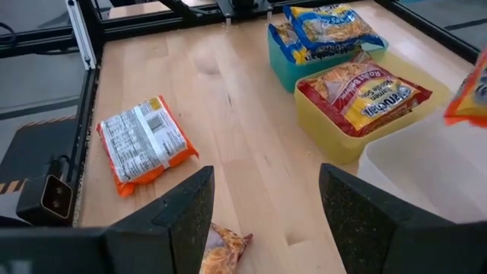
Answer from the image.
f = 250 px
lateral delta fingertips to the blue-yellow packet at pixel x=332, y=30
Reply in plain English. Looks like 12.8 centimeters to the right.
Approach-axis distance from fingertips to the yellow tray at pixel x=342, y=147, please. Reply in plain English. Approximately 18.8 centimeters.
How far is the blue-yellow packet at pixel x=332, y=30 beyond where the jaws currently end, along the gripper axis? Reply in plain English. 32.2 centimeters or so.
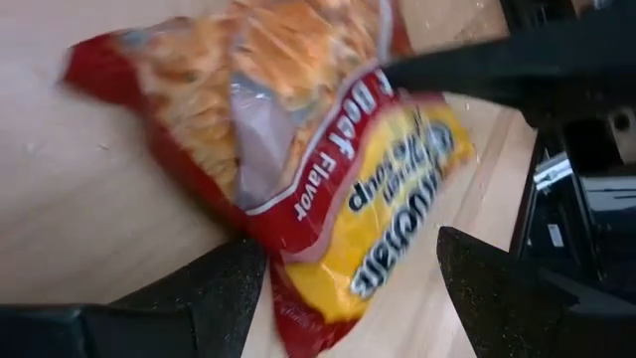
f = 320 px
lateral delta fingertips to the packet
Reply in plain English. Looks like 1.2 centimeters to the left.
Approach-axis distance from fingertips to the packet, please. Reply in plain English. Approximately 0.8 centimeters.
